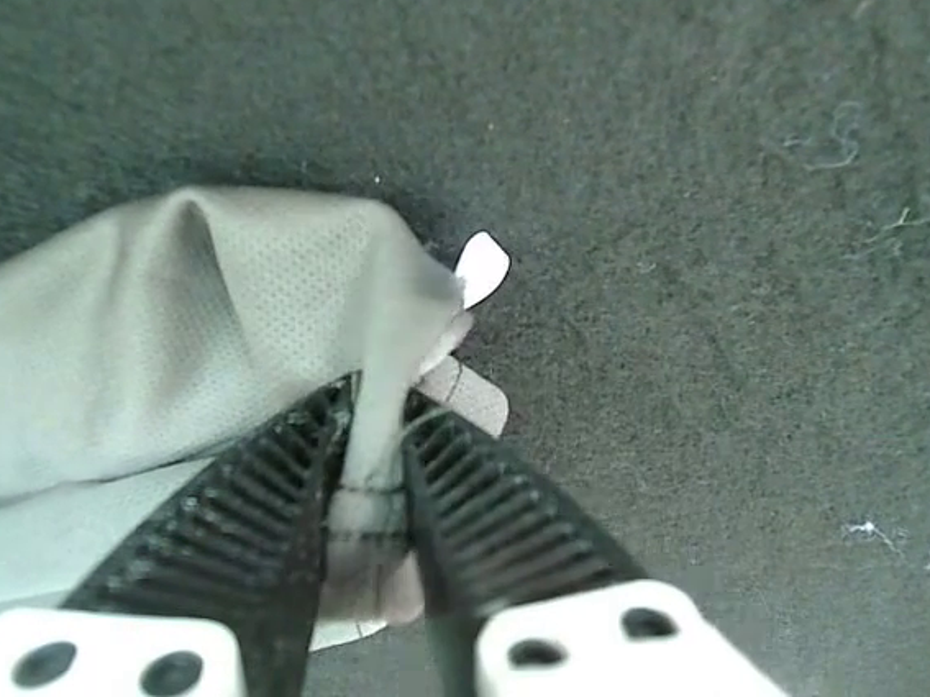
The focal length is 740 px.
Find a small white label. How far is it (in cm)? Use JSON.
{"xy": [481, 268], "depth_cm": 15.2}
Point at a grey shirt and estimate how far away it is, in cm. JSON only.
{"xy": [174, 338], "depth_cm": 14.9}
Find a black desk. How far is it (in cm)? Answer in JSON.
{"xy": [697, 154], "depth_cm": 14.8}
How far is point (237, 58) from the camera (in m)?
0.133
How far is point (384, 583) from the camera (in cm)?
13.3
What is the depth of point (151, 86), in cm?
13.5
